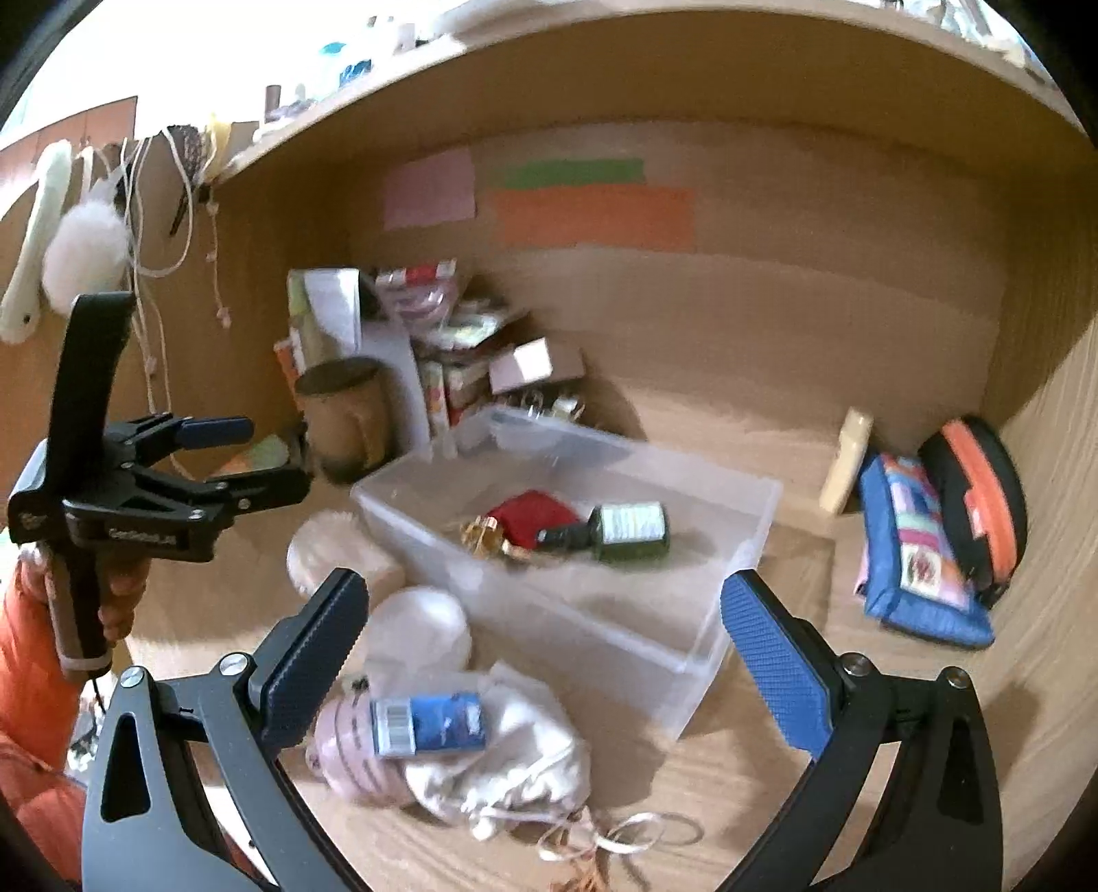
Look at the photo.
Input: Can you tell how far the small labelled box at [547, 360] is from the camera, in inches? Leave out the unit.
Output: 15.1
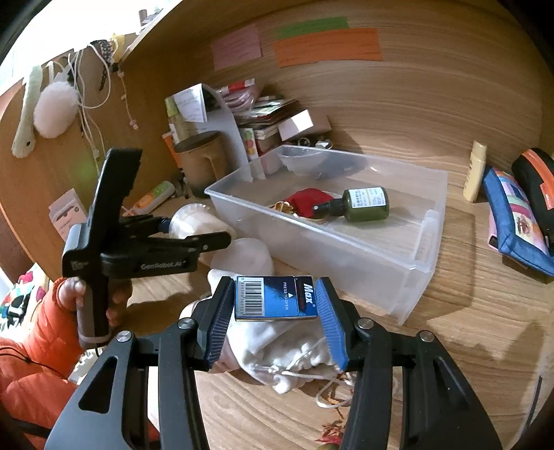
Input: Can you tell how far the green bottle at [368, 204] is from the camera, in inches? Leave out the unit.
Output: 9.1
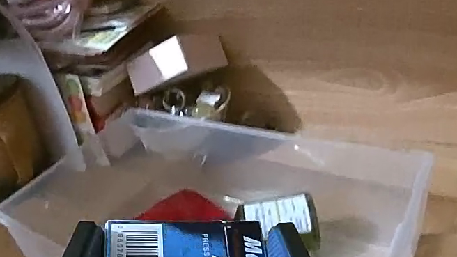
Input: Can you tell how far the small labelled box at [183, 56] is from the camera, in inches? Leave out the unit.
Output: 15.1
